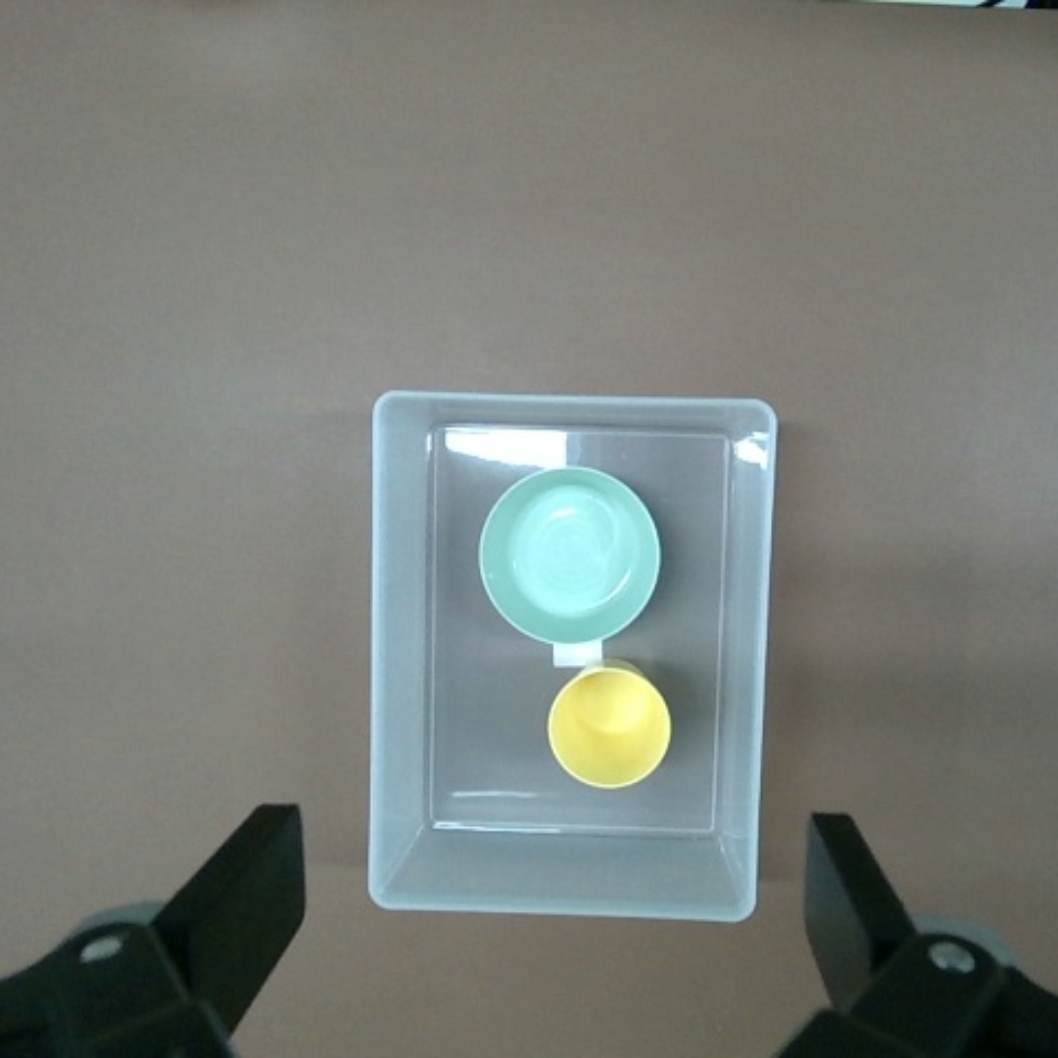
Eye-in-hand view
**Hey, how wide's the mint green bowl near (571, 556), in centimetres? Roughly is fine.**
12 centimetres

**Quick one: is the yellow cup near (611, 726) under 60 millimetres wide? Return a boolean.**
False

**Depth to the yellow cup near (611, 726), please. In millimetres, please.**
583 millimetres

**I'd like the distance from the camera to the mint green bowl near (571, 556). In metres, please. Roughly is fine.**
0.62 metres

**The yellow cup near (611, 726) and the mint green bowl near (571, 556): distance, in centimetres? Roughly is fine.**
12 centimetres

